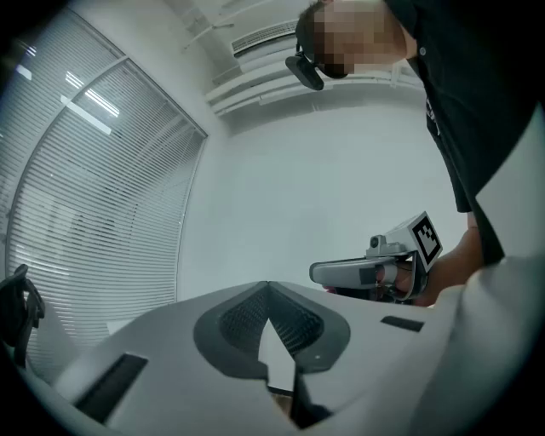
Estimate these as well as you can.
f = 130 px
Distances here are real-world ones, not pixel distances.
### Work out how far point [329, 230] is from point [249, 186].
Around 771 mm, point to point.

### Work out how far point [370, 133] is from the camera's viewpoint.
Roughly 885 mm from the viewpoint.

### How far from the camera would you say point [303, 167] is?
1017 mm or so.

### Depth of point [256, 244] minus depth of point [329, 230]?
Point [256, 244] is farther by 155 mm.

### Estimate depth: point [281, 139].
Somewhere near 1181 mm.

